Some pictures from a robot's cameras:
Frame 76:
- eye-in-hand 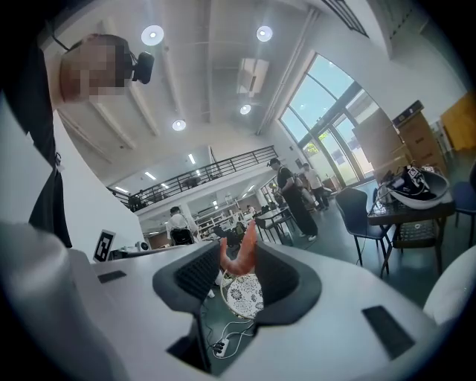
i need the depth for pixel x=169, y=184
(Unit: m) 4.5 m
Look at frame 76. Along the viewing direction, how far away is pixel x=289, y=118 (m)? 4.5 m
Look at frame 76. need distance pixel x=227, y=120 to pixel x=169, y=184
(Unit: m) 4.3 m
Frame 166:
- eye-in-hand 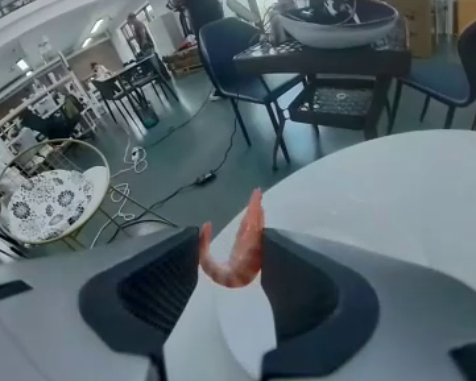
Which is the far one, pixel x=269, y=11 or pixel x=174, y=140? pixel x=174, y=140
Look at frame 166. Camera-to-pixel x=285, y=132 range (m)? 1.3 m
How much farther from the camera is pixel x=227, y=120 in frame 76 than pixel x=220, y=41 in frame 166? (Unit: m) 4.5 m
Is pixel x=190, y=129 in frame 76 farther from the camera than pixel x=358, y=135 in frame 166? yes
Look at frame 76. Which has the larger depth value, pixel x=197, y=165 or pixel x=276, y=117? pixel x=197, y=165
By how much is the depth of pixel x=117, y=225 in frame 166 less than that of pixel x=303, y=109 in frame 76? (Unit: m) 2.3 m
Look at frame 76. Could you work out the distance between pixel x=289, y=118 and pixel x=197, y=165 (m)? 5.2 m
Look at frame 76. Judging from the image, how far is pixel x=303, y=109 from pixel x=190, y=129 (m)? 5.2 m
